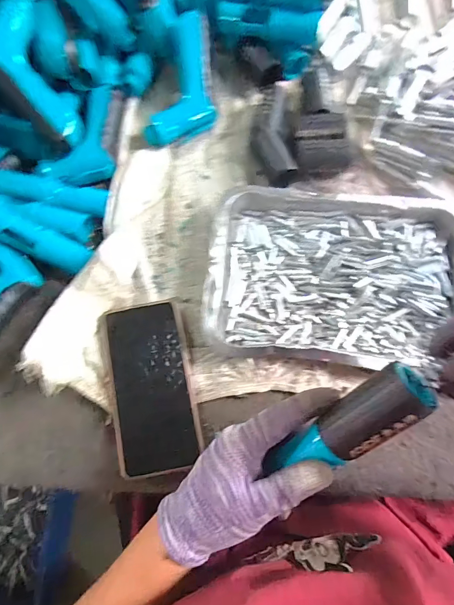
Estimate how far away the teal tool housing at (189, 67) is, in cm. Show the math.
Edges: (196, 10), (159, 147)
Actual span ≈ 16.1 cm
Apparent span = sqrt((196 - 159)^2 + (147 - 10)^2) = 142 px
Focal length ≈ 370 px
Distance from the camera = focal length * actual span / apparent span = 370 * 16.1 / 142 = 42.0 cm
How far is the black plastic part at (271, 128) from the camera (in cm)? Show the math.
Edges: (268, 87), (279, 186)
Actual span ≈ 11.3 cm
Apparent span = sqrt((279 - 268)^2 + (186 - 87)^2) = 100 px
Distance from the camera = focal length * actual span / apparent span = 370 * 11.3 / 100 = 41.8 cm
